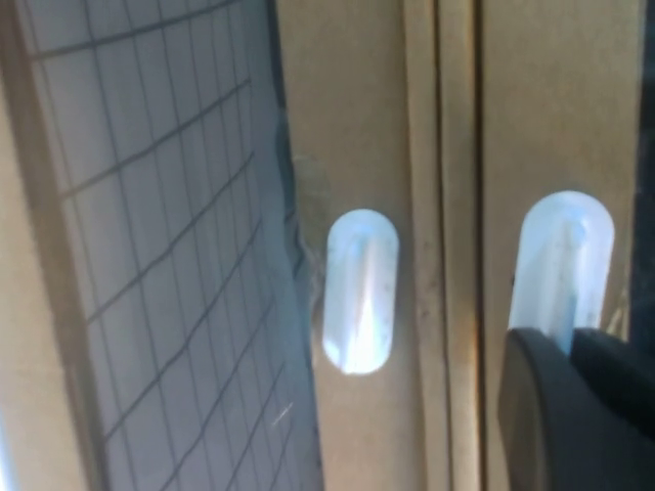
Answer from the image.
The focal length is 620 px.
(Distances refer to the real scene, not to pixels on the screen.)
The estimated distance from the spot at (498, 139) to the spot at (358, 425) is seventy-five millimetres.
The estimated distance from the spot at (419, 467) to the spot at (497, 28) is one hundred millimetres.
The estimated distance from the spot at (392, 371) to the spot at (623, 411) is seventy-nine millimetres.
The image puts the spot at (497, 28) at a depth of one hundred twenty millimetres.
In the depth comparison of the spot at (623, 411) and the spot at (419, 467), the closer one is the spot at (623, 411).
